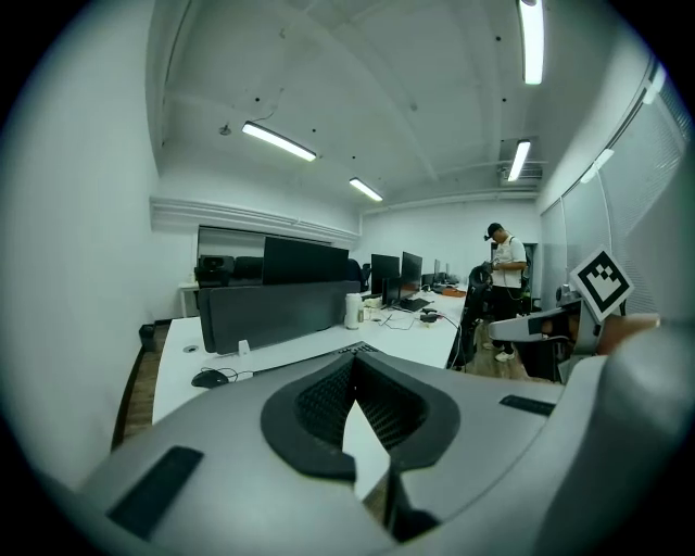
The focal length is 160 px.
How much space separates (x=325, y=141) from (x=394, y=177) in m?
2.09

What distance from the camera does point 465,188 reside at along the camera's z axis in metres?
3.62

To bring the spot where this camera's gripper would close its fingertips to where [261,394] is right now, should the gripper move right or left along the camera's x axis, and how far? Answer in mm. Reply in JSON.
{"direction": "left", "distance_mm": 46}

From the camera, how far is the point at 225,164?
2358mm

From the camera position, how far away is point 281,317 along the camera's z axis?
25.81 inches

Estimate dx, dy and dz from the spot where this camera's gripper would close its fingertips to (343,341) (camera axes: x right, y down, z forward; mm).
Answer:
(-41, 262, 613)

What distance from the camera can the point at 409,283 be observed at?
1.38m

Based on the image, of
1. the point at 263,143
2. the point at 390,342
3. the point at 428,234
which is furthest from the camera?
the point at 428,234

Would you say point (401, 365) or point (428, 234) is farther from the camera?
point (428, 234)

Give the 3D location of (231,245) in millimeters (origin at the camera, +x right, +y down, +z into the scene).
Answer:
(-2510, -575, 3002)

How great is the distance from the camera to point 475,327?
1.15 metres

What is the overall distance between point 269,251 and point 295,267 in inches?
6.71

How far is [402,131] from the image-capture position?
2.42m

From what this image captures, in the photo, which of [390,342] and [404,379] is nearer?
[404,379]

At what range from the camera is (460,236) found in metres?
3.71

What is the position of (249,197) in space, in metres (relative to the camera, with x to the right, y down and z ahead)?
(-2.055, -1.542, 2.841)

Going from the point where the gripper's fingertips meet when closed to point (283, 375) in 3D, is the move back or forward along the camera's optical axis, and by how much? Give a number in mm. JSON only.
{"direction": "back", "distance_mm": 37}

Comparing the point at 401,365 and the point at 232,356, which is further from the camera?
the point at 232,356

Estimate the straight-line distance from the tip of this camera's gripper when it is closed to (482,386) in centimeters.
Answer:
7.7

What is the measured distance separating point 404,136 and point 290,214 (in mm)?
2941

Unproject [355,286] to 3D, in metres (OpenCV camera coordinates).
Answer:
(0.030, 0.082, 1.030)

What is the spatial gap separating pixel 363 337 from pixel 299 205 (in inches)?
148.88

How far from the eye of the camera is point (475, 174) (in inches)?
129.50

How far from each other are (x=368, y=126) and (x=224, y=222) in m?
3.22

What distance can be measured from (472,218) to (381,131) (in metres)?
3.04

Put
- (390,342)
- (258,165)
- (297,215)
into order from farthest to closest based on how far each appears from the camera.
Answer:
(297,215) → (258,165) → (390,342)

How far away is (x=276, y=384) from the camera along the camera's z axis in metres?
0.06
